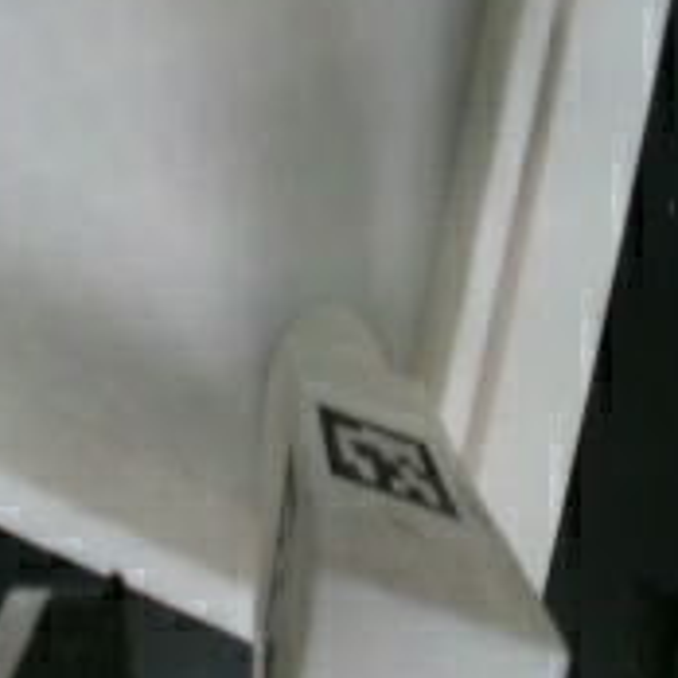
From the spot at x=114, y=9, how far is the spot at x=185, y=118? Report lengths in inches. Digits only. 0.8
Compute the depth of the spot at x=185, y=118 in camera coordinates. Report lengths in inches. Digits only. 5.7
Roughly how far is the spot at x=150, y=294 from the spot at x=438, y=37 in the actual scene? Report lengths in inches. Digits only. 3.1
